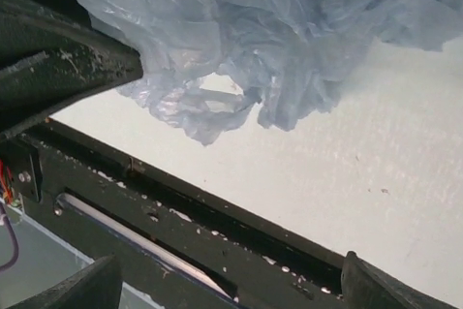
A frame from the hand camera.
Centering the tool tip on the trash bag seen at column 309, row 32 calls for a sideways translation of 4.1 cm right.
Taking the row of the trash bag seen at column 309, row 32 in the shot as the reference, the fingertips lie below it.
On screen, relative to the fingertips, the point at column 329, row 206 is higher.
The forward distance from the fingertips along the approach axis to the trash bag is 13.0 cm.
